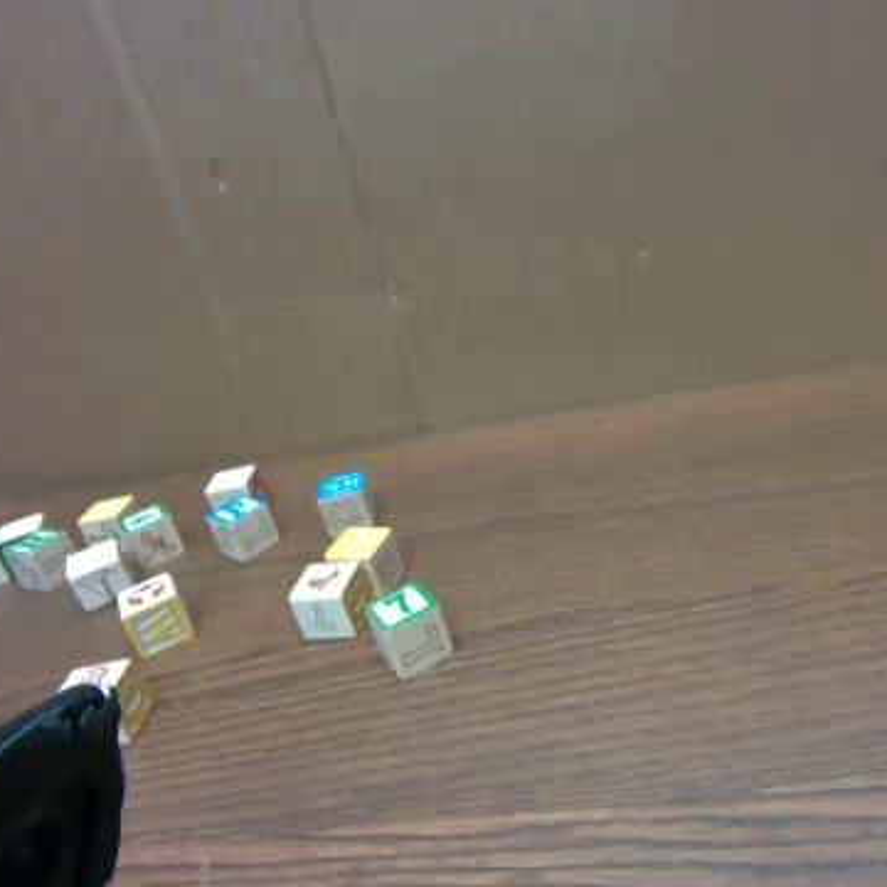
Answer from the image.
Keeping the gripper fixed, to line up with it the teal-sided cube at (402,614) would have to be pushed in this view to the right.
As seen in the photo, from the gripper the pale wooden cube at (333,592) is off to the left.
